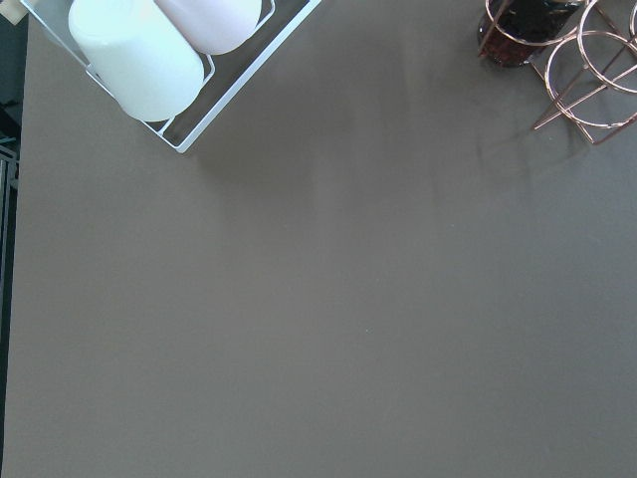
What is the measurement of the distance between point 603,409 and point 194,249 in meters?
0.40

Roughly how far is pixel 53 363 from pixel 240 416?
187 mm

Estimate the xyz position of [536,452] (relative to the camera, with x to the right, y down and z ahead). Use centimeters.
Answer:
(18.9, 18.3, 40.1)

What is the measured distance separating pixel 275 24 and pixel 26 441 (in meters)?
0.47

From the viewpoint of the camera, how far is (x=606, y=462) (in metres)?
0.40

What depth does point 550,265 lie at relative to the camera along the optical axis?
0.42 m

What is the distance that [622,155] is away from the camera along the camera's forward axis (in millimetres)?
435

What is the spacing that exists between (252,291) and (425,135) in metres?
0.22

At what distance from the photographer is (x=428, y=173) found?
0.44m

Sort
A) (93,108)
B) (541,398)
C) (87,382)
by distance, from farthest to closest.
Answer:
(93,108) > (87,382) > (541,398)

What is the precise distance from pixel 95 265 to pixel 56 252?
0.140 feet

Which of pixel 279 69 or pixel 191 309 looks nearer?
pixel 191 309

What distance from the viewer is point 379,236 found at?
0.44 m

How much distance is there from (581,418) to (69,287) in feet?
1.60

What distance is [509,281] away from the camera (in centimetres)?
42.4

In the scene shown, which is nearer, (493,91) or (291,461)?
(291,461)

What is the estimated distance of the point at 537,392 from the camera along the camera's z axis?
0.41m

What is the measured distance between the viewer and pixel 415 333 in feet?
1.39

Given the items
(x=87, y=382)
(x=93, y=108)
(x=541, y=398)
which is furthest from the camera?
(x=93, y=108)

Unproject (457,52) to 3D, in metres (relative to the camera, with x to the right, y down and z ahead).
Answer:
(0.137, -0.188, 0.460)

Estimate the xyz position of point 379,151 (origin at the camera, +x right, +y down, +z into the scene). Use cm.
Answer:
(5.9, -8.7, 45.0)

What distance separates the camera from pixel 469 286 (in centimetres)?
42.6

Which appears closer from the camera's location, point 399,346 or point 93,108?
point 399,346
